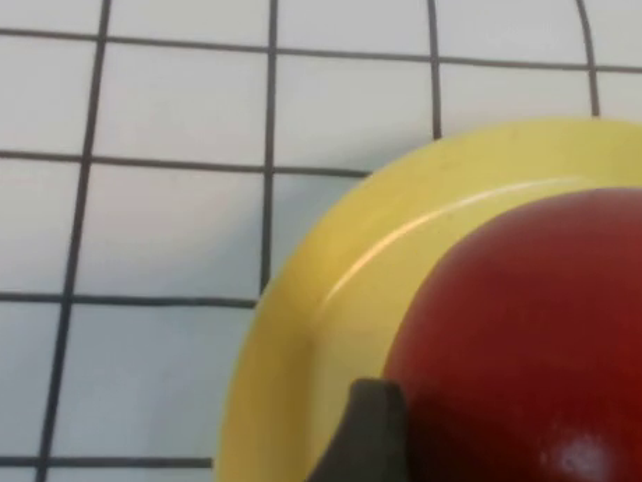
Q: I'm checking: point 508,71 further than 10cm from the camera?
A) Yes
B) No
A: A)
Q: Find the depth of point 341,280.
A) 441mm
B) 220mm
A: B)
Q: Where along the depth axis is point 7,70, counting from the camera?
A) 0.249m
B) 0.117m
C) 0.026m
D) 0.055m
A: A)
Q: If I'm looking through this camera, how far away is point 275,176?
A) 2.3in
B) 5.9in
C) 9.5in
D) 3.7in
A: C)
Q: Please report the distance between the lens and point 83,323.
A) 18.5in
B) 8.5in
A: B)
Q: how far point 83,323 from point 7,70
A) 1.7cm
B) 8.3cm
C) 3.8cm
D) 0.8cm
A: B)
